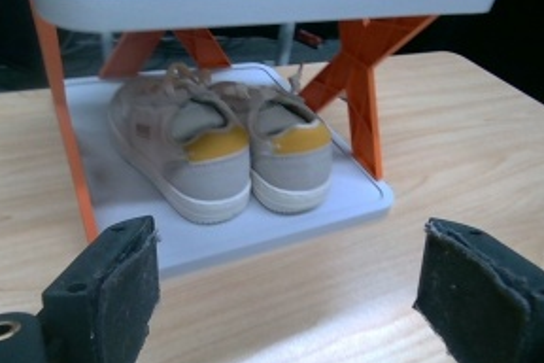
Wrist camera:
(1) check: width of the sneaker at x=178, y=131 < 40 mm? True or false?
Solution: false
